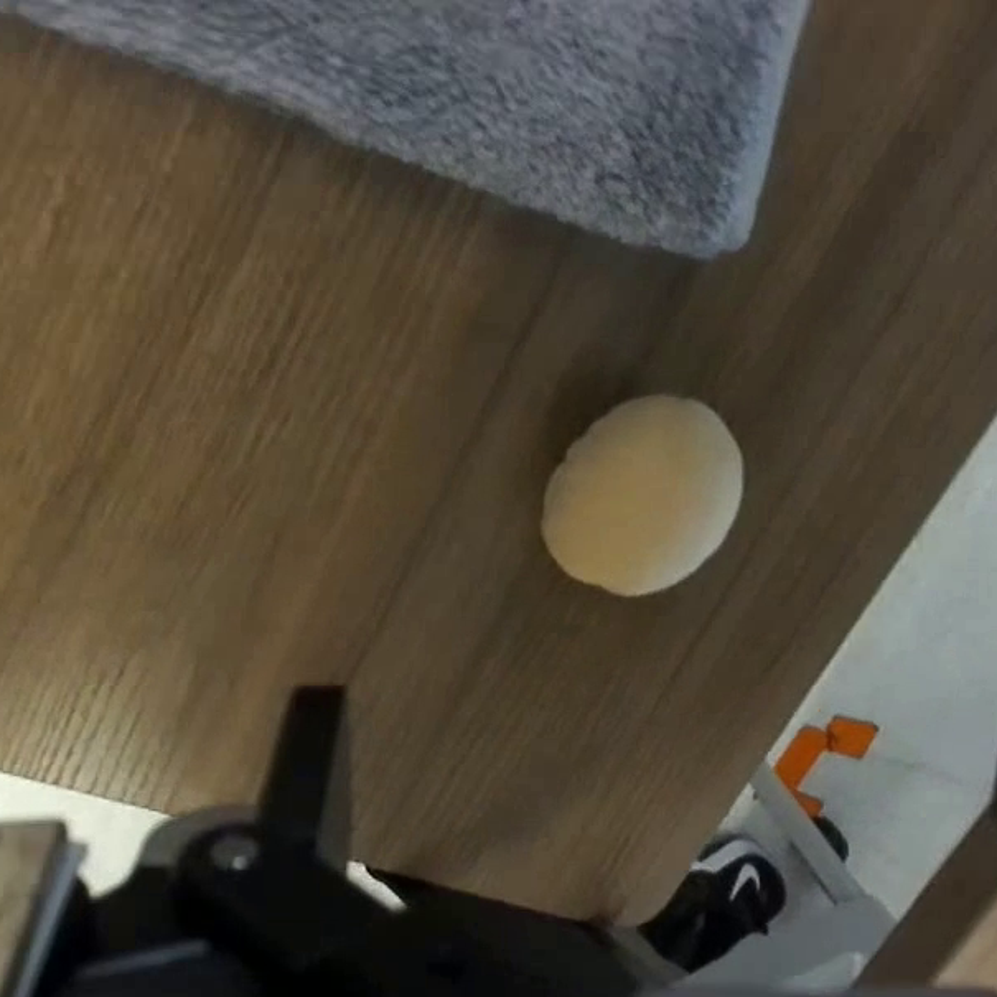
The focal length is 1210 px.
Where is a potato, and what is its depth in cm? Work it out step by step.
Position in the image: (643, 496)
Opposite edges: (562, 573), (725, 421)
Size in pixels = √((725 - 562)² + (573 - 421)²) = 223 px
Real size ≈ 5.7 cm
Depth = focal length × real size / size in pixels = 1210 × 5.7 / 223 = 30.9 cm
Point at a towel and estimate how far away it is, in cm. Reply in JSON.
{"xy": [544, 99], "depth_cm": 26.5}
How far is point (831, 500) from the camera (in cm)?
34.8
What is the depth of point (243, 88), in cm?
24.9
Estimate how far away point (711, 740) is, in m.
0.38
